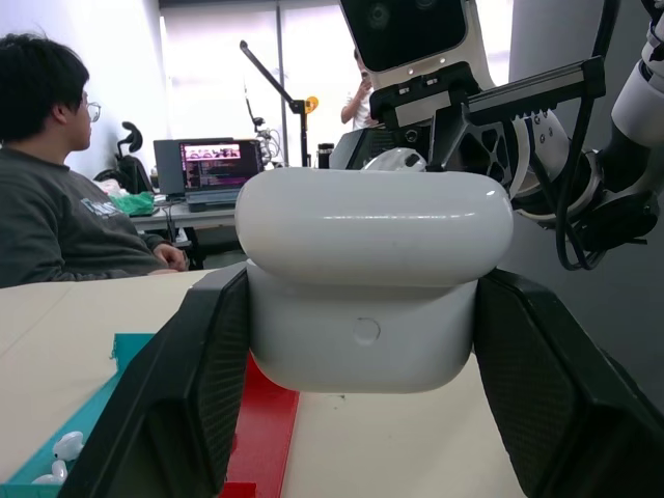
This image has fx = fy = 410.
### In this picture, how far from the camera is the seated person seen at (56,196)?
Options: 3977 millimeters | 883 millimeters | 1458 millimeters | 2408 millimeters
883 millimeters

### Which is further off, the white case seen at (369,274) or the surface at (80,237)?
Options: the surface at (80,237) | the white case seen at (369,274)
the surface at (80,237)

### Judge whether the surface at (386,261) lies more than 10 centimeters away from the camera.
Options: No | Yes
No

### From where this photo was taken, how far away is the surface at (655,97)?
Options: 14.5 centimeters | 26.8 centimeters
26.8 centimeters

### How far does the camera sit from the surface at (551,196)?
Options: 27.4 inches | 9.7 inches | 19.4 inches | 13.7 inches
9.7 inches

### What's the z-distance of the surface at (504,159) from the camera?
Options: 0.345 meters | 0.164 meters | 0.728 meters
0.164 meters

